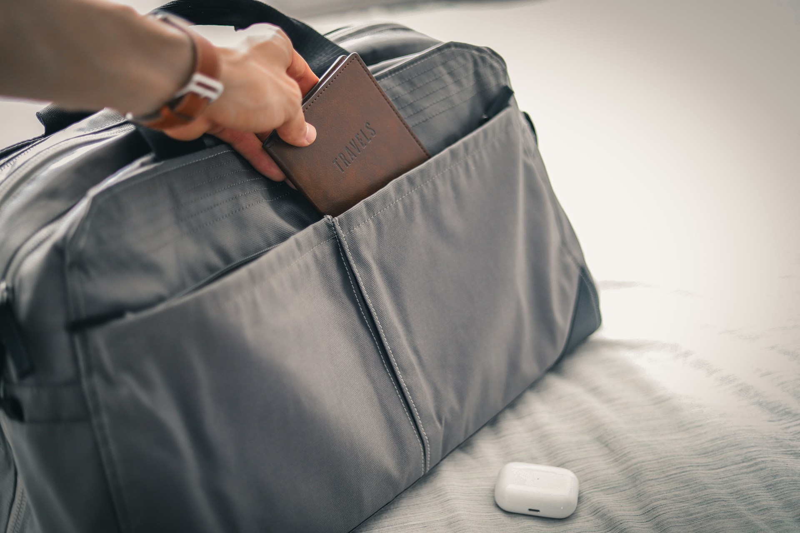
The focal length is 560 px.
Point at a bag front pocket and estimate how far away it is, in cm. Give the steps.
Pixel: (466, 276)
Edge pixels: (441, 458), (482, 125)
Size in pixels = √((482 − 441)² + (458 − 125)²) = 336 px
Real size ≈ 28.6 cm
Depth = focal length × real size / size in pixels = 560 × 28.6 / 336 = 47.7 cm
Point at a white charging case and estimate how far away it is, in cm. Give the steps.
Pixel: (537, 490)
Edge pixels: (495, 485), (577, 494)
Size in pixels = √((577 − 495)² + (494 − 485)²) = 82 px
Real size ≈ 6.3 cm
Depth = focal length × real size / size in pixels = 560 × 6.3 / 82 = 43.0 cm
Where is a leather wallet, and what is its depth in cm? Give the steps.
Pixel: (347, 140)
Edge pixels: (318, 210), (374, 79)
Size in pixels = √((374 − 318)² + (210 − 79)²) = 142 px
Real size ≈ 10.9 cm
Depth = focal length × real size / size in pixels = 560 × 10.9 / 142 = 43.0 cm
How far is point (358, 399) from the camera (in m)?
0.412
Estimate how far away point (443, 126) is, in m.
0.500
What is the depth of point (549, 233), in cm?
53.5
